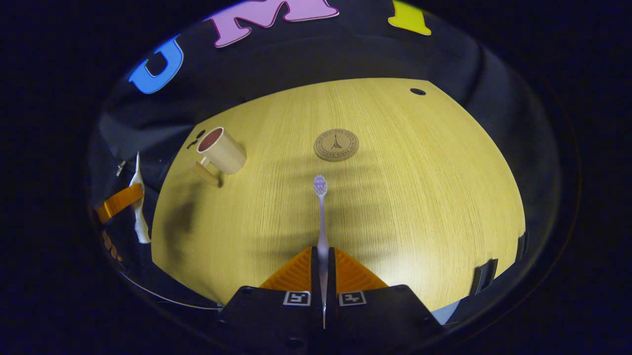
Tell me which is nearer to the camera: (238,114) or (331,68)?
(331,68)

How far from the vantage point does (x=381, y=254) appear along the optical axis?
0.191m

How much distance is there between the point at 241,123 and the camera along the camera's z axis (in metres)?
0.439

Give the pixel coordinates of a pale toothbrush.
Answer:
[321, 212]

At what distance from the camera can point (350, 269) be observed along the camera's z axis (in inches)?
3.86

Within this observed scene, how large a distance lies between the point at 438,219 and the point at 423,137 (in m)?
0.197

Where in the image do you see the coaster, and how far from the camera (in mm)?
(336,144), 309 mm

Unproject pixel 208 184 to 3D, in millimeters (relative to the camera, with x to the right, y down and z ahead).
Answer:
(-282, 8, 342)

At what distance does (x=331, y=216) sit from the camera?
9.45 inches

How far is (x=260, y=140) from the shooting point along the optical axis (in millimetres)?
379

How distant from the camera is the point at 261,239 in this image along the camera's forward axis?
0.243 m

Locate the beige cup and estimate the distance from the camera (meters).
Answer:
[221,151], 0.277 meters

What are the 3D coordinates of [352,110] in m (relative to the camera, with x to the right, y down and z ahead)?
(0.091, -0.210, 0.364)

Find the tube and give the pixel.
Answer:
(139, 212)

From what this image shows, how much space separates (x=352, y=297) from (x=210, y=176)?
342 mm

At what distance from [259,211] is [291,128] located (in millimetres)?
241

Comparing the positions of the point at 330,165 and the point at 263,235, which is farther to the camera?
the point at 330,165

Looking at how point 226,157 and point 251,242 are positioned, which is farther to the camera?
point 226,157

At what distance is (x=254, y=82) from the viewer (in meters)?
0.428

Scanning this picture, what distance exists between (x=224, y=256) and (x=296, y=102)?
509 mm

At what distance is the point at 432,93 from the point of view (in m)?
0.344
